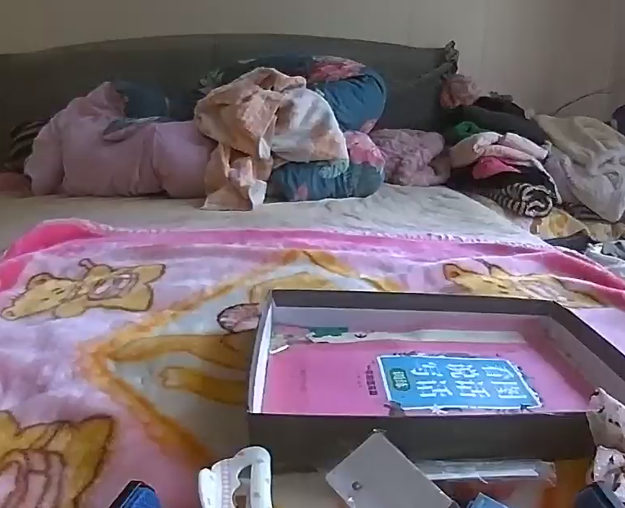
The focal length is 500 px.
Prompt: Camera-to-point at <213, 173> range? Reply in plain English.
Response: I'd estimate 1.29 m.

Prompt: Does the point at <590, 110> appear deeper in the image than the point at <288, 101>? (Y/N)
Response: Y

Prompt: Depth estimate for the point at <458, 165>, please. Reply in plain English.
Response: I'd say 1.88 m.

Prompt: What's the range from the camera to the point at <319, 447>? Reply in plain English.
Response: Somewhere near 0.27 m.

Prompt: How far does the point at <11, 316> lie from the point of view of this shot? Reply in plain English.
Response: Its depth is about 0.50 m.

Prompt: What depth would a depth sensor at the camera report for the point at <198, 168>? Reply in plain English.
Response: Approximately 1.33 m.

